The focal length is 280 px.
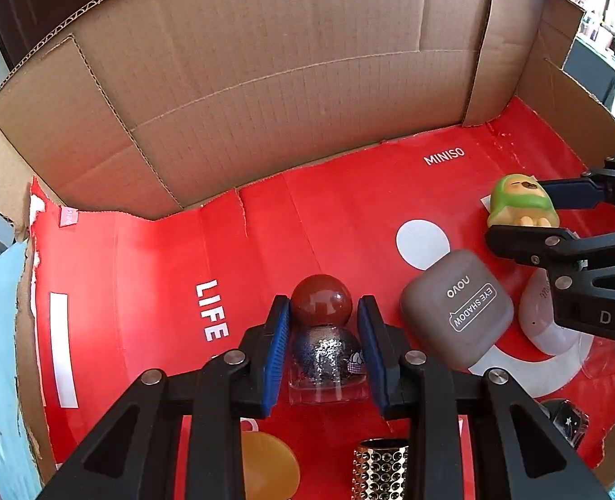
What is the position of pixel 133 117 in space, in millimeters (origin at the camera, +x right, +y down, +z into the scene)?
(-84, -61, 103)

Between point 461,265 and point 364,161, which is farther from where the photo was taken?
point 364,161

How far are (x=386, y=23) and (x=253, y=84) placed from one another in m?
0.074

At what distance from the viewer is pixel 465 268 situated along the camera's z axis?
0.111 m

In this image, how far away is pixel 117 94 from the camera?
0.291 feet

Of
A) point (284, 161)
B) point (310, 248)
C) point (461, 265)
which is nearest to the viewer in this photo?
point (461, 265)

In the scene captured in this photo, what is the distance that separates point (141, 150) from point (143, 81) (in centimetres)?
4.0

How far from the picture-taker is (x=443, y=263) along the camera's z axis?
0.377 feet

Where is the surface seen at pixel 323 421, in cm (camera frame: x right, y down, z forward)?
(0.6, 7.5, 10.6)

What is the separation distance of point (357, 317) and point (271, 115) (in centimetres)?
10.8

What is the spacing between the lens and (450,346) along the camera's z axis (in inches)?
3.83

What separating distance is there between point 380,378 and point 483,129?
8.13 inches

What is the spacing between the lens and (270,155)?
0.511ft

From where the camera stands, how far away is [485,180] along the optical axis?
0.513 feet

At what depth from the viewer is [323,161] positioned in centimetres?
17.0

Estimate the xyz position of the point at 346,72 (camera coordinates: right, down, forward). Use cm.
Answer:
(1.9, -9.1, 12.2)

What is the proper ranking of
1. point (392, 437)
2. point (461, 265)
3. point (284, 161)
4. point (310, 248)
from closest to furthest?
point (392, 437) < point (461, 265) < point (310, 248) < point (284, 161)

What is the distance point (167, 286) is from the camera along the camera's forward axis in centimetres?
14.2

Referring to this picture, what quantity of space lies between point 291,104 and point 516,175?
0.136 meters

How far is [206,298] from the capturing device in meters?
0.138

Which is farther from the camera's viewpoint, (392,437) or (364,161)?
(364,161)

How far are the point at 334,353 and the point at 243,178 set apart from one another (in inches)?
4.53
